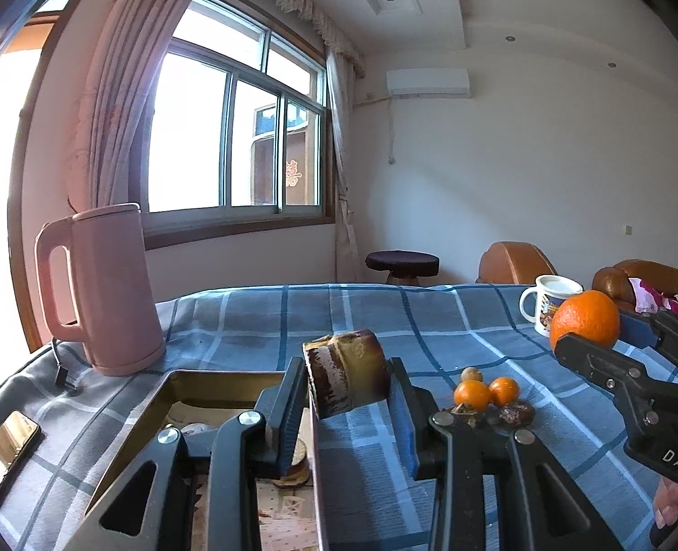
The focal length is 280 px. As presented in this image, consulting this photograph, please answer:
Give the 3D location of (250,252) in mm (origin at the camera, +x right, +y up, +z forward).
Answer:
(-520, 139, 1592)

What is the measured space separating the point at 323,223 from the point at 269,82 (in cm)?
126.6

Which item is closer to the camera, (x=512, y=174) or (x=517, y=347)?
(x=517, y=347)

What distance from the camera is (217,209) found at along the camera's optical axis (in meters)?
1.38

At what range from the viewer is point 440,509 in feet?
0.14

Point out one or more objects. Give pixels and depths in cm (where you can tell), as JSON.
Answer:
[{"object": "pink kettle", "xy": [98, 289]}, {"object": "open tin box", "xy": [316, 479], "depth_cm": 13.0}]

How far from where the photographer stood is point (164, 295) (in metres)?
1.06

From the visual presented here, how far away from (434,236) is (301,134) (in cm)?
151.1

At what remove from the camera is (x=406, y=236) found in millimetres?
2618

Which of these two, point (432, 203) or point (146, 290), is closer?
point (146, 290)

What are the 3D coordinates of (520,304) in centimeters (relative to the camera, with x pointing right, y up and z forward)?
(34.6, -5.1, 44.8)

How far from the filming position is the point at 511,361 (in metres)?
0.32

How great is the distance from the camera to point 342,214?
254.7cm

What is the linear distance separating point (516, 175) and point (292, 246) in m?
2.06

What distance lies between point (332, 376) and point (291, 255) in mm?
1936

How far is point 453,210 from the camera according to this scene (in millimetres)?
2379

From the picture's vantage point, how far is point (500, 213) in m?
2.19

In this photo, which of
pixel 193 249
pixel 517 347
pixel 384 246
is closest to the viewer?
pixel 517 347
